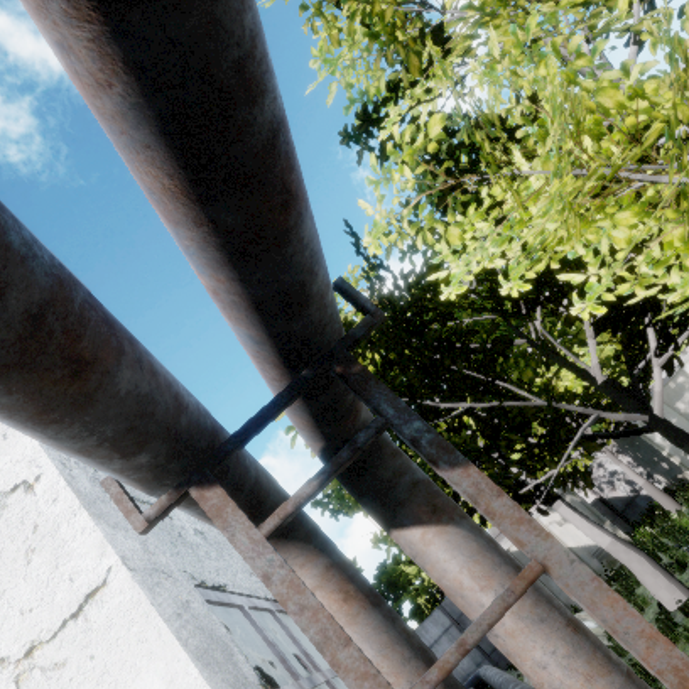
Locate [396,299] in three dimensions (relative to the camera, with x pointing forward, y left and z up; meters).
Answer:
(8.75, -0.82, 0.64)

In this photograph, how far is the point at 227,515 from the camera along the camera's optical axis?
8.74 ft

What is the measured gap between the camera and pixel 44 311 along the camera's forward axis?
1.69 metres

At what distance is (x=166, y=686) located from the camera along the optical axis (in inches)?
133

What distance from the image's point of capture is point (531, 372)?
10.6 meters

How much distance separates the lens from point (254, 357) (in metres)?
2.98

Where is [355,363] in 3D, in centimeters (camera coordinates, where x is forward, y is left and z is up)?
(299, -6, -13)

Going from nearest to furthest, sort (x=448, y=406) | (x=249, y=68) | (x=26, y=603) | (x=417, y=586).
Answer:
(x=249, y=68), (x=26, y=603), (x=448, y=406), (x=417, y=586)

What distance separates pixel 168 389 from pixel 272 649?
14.8ft

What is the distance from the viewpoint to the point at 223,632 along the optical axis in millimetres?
4468

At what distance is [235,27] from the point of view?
157 centimetres

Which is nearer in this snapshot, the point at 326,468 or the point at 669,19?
the point at 326,468

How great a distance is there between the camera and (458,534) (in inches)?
158

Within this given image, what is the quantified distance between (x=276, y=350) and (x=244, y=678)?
2.90m

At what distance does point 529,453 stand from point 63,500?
20.2 ft

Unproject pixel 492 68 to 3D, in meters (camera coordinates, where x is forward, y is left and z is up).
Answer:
(4.24, -1.08, 1.97)

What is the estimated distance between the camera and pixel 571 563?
2341 millimetres

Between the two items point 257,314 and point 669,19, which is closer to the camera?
point 257,314

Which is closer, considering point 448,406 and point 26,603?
point 26,603

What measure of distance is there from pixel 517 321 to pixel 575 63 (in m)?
7.82

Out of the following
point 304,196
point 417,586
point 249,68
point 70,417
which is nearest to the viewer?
point 249,68

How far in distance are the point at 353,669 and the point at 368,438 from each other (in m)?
1.09

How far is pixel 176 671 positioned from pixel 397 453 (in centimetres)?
230
